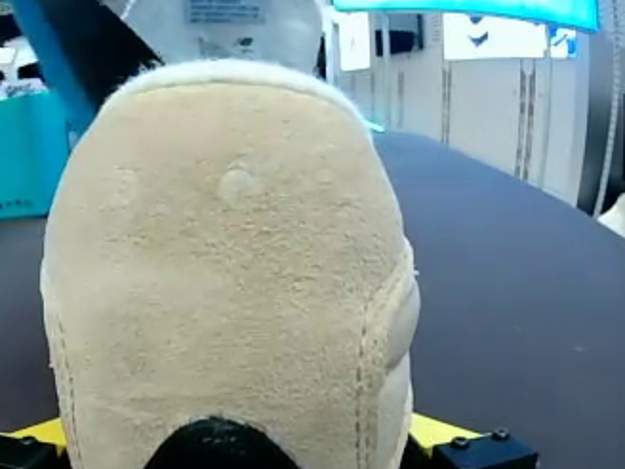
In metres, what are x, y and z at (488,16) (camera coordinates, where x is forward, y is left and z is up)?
(1.229, -0.676, 0.797)

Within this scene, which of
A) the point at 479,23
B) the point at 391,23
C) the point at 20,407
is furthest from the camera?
the point at 391,23

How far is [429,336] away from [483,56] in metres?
4.56

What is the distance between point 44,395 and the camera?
14.1cm

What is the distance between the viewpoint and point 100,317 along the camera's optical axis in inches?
2.19

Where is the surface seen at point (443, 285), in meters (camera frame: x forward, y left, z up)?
(0.255, -0.087, -0.032)

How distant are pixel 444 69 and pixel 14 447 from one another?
546.6cm

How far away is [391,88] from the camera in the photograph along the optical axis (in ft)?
18.61

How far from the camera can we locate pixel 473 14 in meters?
1.24

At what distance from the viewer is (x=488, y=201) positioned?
45.1 cm

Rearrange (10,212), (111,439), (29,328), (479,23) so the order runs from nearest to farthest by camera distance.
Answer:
(111,439), (29,328), (10,212), (479,23)

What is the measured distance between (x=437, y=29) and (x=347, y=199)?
219.56 inches

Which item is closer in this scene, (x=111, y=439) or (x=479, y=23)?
(x=111, y=439)

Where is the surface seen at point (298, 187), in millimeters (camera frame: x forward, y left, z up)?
(60, 2, 7)

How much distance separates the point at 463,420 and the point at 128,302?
14.3 centimetres

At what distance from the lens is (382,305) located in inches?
2.48

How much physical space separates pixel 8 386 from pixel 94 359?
5.77 inches

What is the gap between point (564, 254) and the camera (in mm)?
311

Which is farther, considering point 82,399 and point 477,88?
point 477,88

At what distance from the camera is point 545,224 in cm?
38.4

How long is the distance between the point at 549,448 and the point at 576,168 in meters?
2.07

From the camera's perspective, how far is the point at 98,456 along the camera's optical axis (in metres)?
0.05

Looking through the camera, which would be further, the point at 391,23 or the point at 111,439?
the point at 391,23
